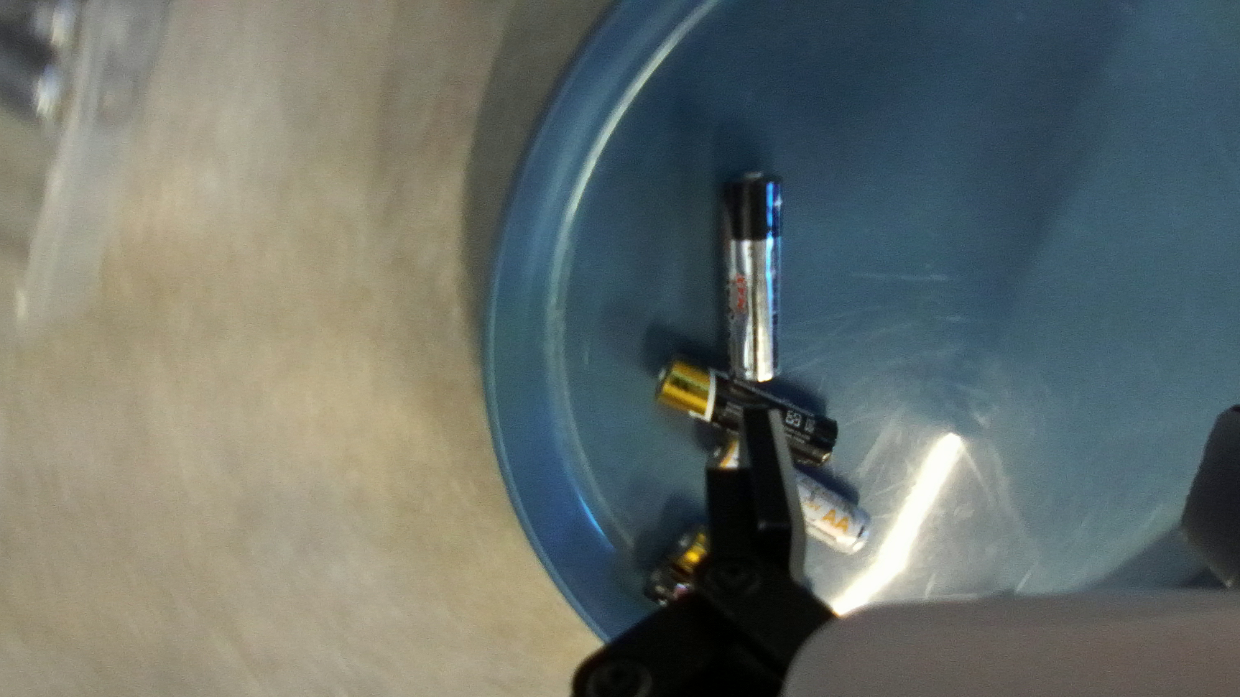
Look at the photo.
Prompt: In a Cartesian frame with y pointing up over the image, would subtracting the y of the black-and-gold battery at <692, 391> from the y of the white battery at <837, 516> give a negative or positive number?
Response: Negative

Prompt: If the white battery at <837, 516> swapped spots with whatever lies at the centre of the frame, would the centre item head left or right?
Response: Right

